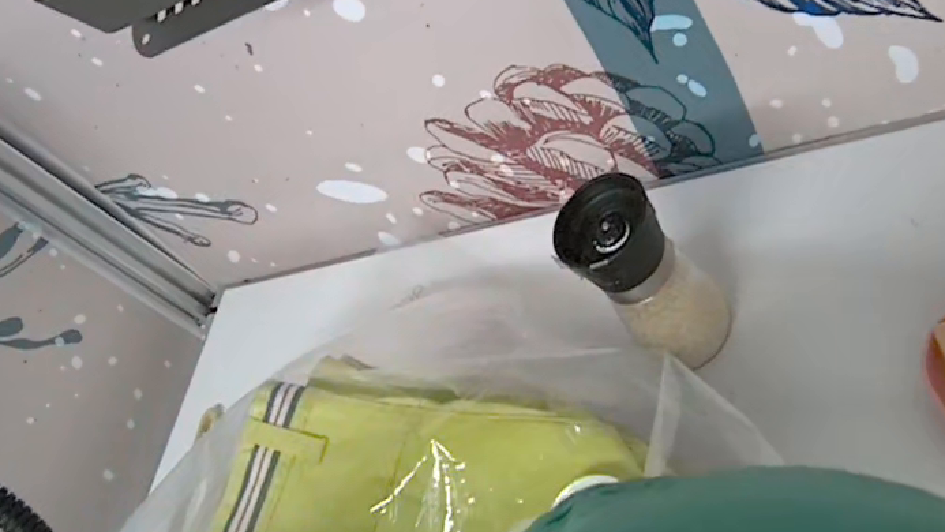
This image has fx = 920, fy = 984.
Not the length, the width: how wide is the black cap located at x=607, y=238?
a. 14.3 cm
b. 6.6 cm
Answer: b
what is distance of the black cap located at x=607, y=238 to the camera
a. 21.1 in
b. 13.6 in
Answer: a
